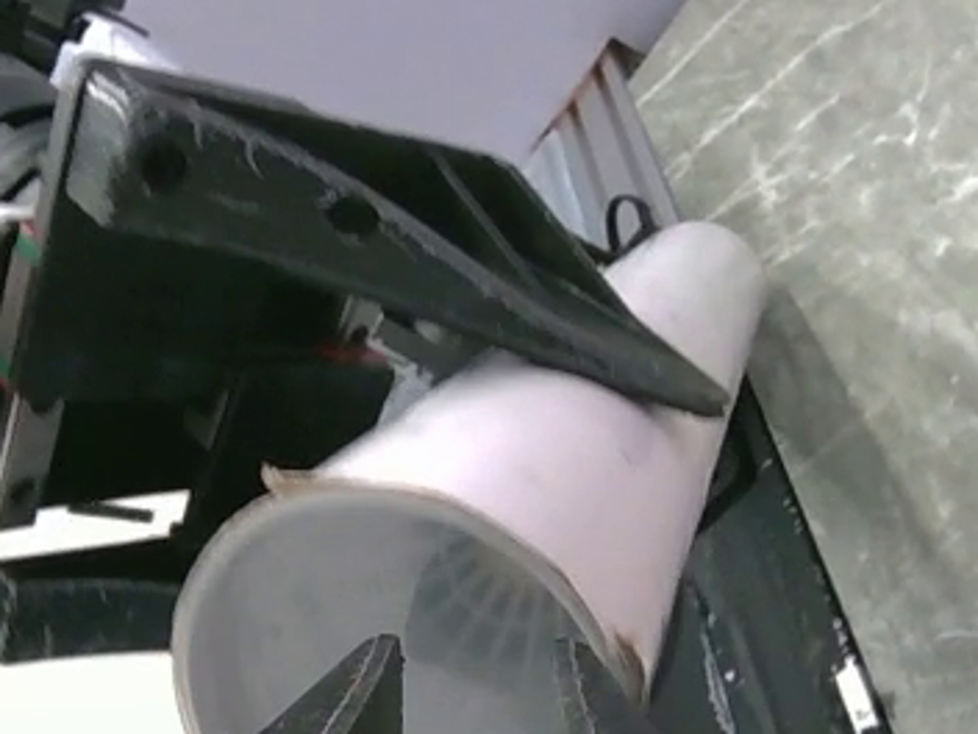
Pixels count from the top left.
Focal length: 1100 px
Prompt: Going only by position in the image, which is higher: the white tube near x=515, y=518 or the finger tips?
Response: the white tube near x=515, y=518

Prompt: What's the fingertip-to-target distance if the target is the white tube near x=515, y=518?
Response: 2.1 centimetres

